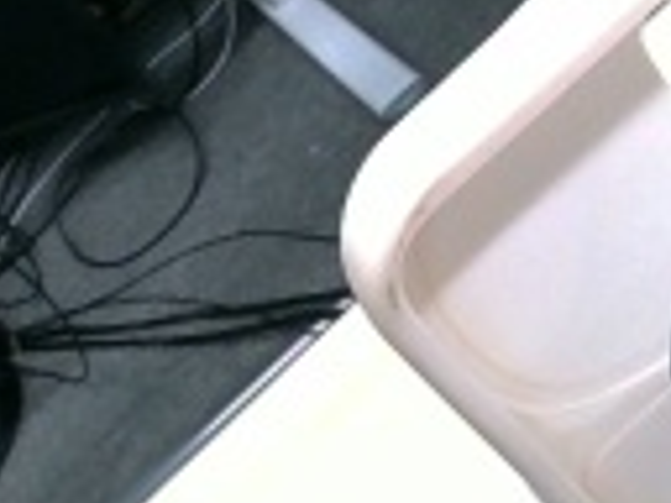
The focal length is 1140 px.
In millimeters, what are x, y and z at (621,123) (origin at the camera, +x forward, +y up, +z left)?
(130, 14, -32)

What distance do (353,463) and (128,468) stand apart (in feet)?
3.376

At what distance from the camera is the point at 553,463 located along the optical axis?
142 millimetres

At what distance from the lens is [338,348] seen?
14.66 inches

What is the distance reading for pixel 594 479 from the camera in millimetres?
151

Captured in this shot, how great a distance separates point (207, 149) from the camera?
1585 millimetres

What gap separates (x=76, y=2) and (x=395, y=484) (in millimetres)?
1367

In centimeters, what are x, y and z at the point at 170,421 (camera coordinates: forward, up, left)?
(133.1, -19.9, 19.6)

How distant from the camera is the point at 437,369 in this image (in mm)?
128

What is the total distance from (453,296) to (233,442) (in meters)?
0.255

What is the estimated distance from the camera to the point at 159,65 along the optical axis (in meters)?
1.766

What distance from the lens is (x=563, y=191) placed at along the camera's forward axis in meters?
0.131

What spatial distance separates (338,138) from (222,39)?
1.215ft

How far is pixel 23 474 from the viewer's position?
1.421 meters

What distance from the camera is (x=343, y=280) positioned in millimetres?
1308

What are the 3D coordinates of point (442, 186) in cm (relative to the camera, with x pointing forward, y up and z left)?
(11.4, 0.7, -1.0)
